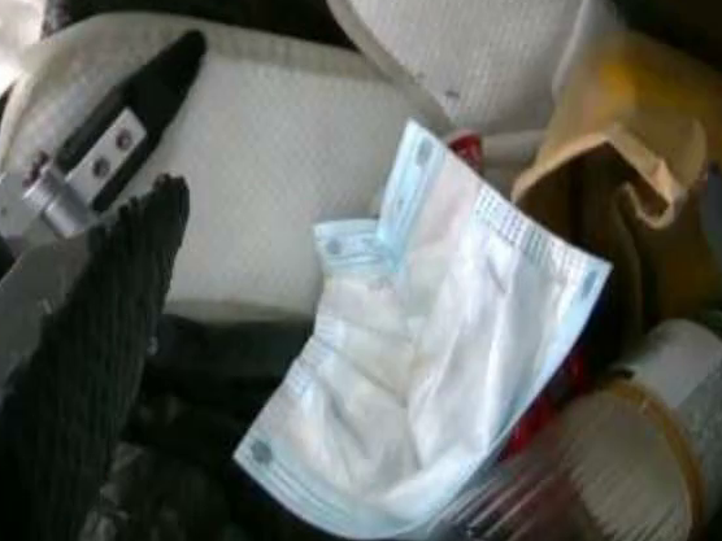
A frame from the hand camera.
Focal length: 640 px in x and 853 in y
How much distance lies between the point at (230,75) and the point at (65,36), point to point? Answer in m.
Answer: 0.062 meters
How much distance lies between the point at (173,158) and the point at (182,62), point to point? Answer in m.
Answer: 0.031 meters
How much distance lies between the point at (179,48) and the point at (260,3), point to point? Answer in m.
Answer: 0.036 meters
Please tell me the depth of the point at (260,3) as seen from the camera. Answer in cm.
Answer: 25.3 centimeters
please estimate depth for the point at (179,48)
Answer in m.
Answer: 0.238 meters
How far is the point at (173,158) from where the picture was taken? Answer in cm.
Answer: 25.6 centimeters
